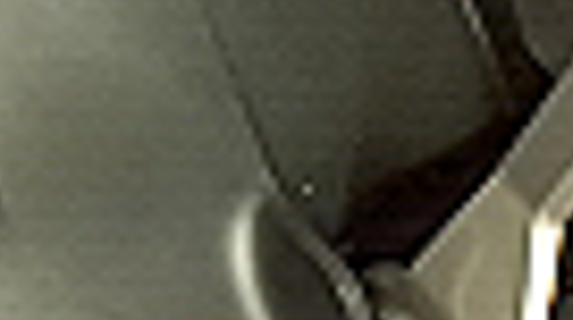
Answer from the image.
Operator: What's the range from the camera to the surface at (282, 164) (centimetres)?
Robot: I'd estimate 41.1 centimetres.
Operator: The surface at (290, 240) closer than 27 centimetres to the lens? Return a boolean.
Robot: false
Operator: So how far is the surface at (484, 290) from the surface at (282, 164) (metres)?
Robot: 0.141 metres or so.
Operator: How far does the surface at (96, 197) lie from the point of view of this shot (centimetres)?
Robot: Roughly 34.2 centimetres from the viewpoint.
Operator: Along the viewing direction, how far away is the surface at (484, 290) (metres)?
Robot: Roughly 0.310 metres.
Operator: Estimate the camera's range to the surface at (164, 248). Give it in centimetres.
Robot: The camera is 35.5 centimetres from the surface at (164, 248).
